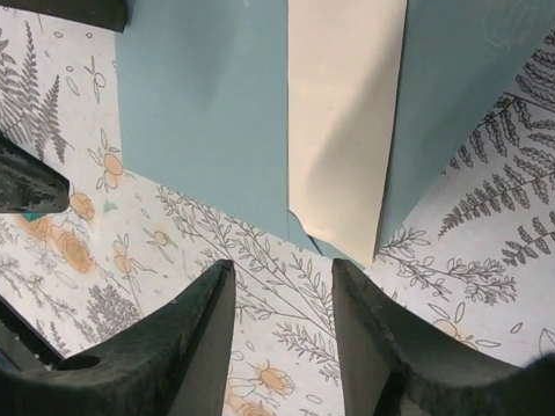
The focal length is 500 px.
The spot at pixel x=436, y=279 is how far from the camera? Roughly 17.8 cm.
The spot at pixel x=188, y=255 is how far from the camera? Roughly 24.6 cm.
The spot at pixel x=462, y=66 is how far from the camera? Roughly 14.3 cm.
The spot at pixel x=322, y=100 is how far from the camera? Roughly 17.2 cm.
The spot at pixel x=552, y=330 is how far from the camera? Roughly 16.2 cm.
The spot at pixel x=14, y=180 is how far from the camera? Roughly 13.4 cm.
